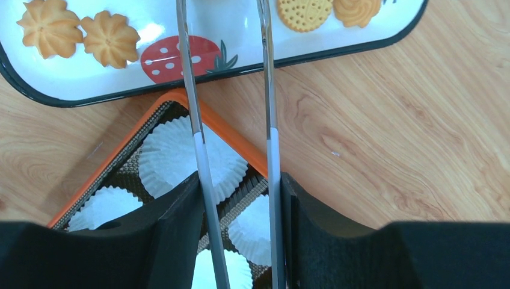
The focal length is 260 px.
Question: I need the strawberry-printed tray at <64, 82> at the tweezers at <201, 150>. Do I move it left or right in the picture?
Answer: right

Question: Which is it for the strawberry-printed tray at <64, 82> to reach the tweezers at <201, 150>: farther from the camera, or closer to it?
Answer: closer

Question: On the screen, to get to the tweezers at <201, 150>, which vertical direction does the strawberry-printed tray at <64, 82> need to take?
Answer: down

